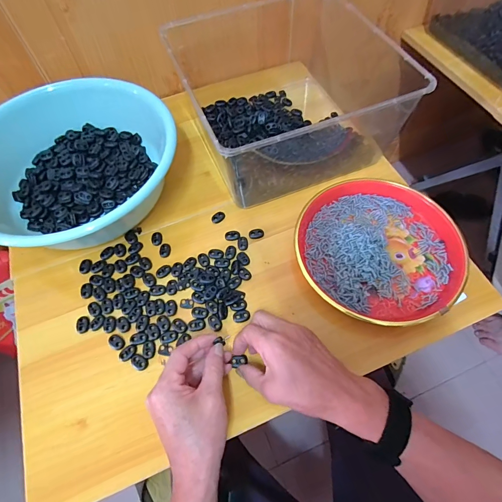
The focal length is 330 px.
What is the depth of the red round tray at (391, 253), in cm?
46.0
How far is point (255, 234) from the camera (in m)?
0.482
